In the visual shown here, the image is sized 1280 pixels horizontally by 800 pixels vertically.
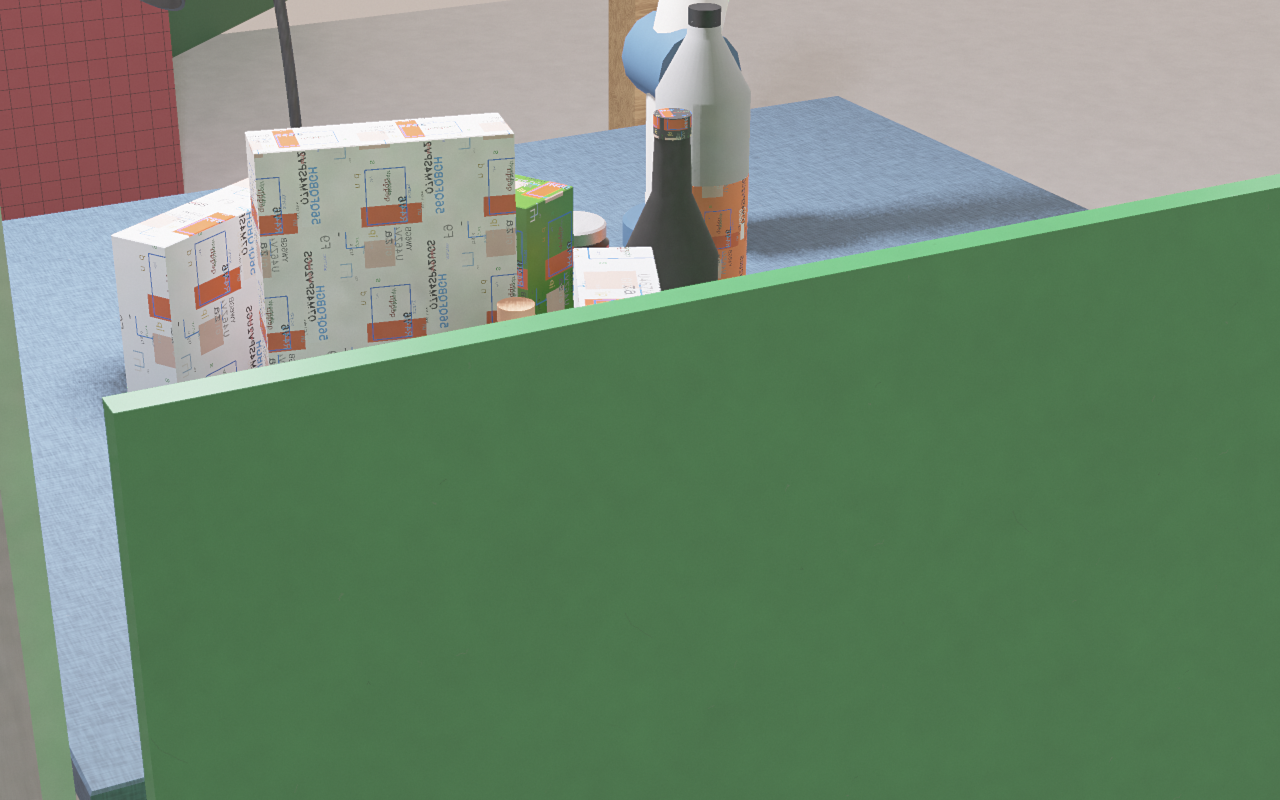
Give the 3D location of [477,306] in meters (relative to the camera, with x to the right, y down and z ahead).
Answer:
(-0.132, -0.076, 1.677)

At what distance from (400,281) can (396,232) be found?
42 millimetres

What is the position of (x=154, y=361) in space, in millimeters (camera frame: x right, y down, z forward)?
(-398, -32, 1697)

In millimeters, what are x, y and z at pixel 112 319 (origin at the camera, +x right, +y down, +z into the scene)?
(-511, -78, 2006)

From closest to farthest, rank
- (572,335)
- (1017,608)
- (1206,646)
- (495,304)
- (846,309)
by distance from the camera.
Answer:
(572,335), (846,309), (1017,608), (1206,646), (495,304)

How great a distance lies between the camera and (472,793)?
3.762ft

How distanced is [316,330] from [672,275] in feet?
0.943

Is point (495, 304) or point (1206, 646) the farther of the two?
point (495, 304)

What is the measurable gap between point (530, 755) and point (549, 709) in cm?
2.9

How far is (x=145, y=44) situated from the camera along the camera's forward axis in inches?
180.20

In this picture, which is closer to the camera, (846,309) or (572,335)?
(572,335)

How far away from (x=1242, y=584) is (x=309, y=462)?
0.689 metres

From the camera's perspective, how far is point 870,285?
3.765 ft

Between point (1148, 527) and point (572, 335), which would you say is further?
point (1148, 527)

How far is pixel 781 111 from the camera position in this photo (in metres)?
2.664

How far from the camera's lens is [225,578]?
1022 millimetres

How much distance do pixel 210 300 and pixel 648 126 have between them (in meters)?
0.596

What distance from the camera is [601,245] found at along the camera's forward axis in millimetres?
1935

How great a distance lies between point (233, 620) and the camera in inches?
40.66

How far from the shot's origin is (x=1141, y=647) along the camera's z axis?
137.1 cm

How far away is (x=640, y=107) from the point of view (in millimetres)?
3826

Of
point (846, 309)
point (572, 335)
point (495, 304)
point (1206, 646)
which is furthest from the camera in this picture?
point (495, 304)

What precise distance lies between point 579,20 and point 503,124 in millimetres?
4764
